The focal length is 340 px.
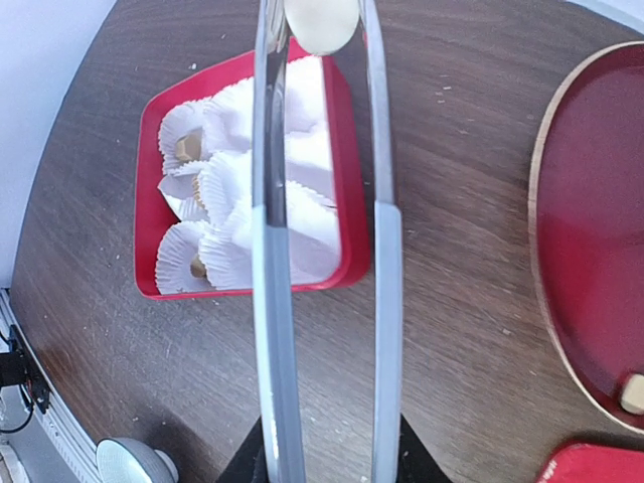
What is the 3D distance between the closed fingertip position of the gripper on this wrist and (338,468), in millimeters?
196

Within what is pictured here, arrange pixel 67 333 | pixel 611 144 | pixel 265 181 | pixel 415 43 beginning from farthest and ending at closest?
pixel 67 333, pixel 415 43, pixel 611 144, pixel 265 181

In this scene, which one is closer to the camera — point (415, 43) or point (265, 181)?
point (265, 181)

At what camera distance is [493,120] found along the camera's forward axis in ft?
0.738

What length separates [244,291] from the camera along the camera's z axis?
0.726 feet

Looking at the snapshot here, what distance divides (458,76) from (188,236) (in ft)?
0.878

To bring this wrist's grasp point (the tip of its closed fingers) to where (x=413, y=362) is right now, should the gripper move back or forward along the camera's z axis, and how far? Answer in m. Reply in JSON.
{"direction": "forward", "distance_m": 0.136}

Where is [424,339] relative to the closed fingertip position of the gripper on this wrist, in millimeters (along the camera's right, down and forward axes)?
(67, 16, 136)

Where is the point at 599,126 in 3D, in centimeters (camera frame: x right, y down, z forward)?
(20.6, -8.6, 19.2)

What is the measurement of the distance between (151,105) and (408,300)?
280 millimetres

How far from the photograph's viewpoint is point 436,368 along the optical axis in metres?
0.222

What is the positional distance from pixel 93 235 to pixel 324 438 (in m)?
0.366

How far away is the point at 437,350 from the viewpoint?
0.223 meters

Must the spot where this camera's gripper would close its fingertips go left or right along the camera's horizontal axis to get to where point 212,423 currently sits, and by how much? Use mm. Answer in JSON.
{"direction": "left", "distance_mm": 110}

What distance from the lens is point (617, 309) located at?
0.581 feet

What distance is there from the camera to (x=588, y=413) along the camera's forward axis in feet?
0.578

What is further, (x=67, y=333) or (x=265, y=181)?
(x=67, y=333)

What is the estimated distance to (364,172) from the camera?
254mm

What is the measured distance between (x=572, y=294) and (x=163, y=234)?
335 millimetres

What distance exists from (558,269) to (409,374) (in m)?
0.130

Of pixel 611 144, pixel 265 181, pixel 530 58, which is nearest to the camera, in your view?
pixel 265 181

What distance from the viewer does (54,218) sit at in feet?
1.386

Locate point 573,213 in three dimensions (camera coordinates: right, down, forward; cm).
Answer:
(17.2, -1.8, 19.6)

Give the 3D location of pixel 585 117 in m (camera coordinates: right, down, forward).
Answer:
(0.194, -0.092, 0.195)

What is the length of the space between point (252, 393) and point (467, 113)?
288 millimetres

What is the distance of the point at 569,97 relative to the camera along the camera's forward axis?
0.190m

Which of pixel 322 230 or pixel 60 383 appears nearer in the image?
pixel 322 230
